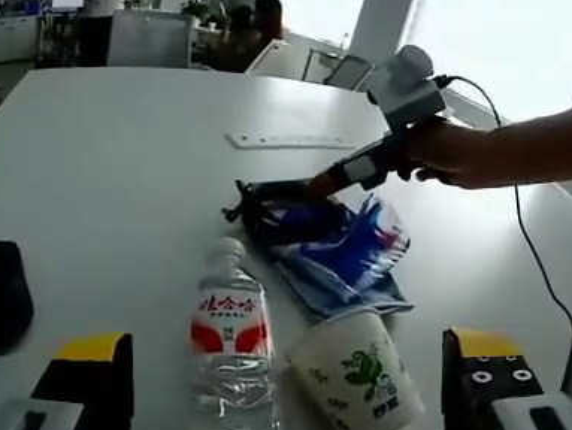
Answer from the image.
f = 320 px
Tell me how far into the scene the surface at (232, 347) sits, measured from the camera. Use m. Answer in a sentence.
The estimated depth of the surface at (232, 347) from the camera is 0.159 metres.

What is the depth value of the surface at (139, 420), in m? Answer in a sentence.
The distance between the lens and the surface at (139, 420) is 0.148 metres.

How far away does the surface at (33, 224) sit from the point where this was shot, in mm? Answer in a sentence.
In camera coordinates, the surface at (33, 224) has a depth of 239 millimetres.

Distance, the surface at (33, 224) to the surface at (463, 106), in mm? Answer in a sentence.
Measured point to point, the surface at (33, 224) and the surface at (463, 106) are 2791 millimetres apart.

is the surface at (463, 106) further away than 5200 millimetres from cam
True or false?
false

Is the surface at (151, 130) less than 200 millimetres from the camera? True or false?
false

